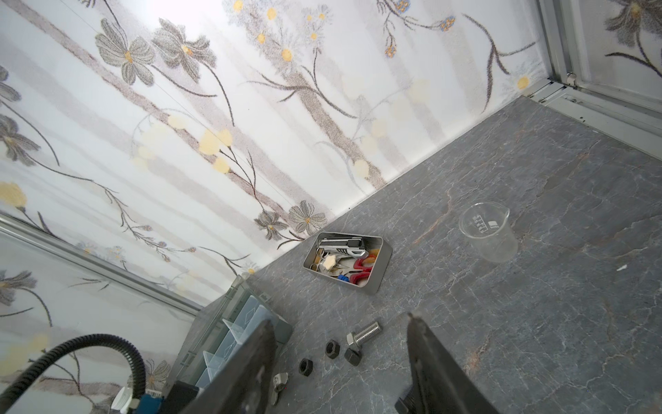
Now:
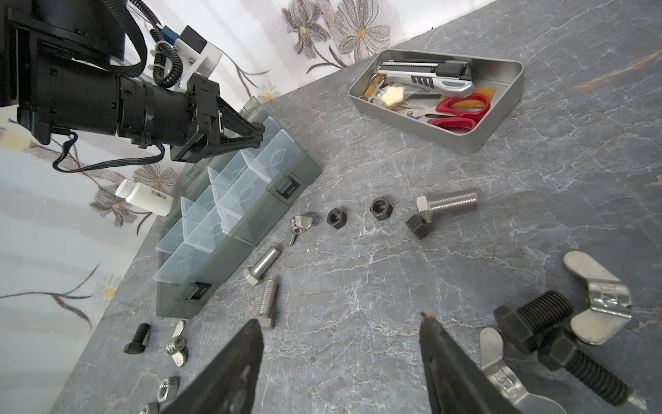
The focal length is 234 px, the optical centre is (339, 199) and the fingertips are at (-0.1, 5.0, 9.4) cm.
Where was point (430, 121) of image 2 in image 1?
[351, 277]
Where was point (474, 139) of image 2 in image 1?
[371, 285]
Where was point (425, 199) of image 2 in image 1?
[351, 335]
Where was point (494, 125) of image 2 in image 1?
[381, 273]
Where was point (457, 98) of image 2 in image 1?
[362, 258]
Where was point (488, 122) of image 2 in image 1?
[375, 273]
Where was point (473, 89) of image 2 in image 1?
[367, 253]
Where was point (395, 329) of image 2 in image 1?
out of view
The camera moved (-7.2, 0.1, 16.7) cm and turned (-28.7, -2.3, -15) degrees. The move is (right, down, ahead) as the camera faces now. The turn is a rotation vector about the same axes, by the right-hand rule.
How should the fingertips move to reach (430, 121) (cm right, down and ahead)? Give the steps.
In image 1: (351, 277)
Lens distortion: small
Without the rotation = (351, 277) rotated by (28.7, 2.3, 15) degrees = (355, 160)
Disparity in x = 355 - 430 = -75 px
Pixels from centre = 355 - 339 = 16 px
Depth = (focal length × move right - pixels from centre × move ahead) / disparity = (234 × (-7.2) - 16 × 16.7) / (-75) = (-1684.8 - 267.2) / (-75) = -1952 / (-75) = 26.0 cm
Right of the camera ≈ 10.1 cm
Down from the camera ≈ -8.0 cm
Offset = (right, down, depth) - fingertips = (10.1, -8.0, 26.0) - (-0.1, 5.0, 9.4) = (10.2, -13.0, 16.6) cm
Is that point where the fingertips would close? no
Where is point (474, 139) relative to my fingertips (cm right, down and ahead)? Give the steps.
In image 1: (371, 285)
Lens distortion: small
Without the rotation = (371, 285) rotated by (28.7, 2.3, 15) degrees = (371, 172)
Disparity in x = 371 - 474 = -103 px
Pixels from centre = 371 - 339 = 32 px
Depth = (focal length × move right - pixels from centre × move ahead) / disparity = (234 × (-7.2) - 32 × 16.7) / (-103) = (-1684.8 - 534.4) / (-103) = -2219.2 / (-103) = 21.5 cm
Right of the camera ≈ 12.4 cm
Down from the camera ≈ -5.1 cm
Offset = (right, down, depth) - fingertips = (12.4, -5.1, 21.5) - (-0.1, 5.0, 9.4) = (12.5, -10.1, 12.1) cm
Is that point where the fingertips would close? no
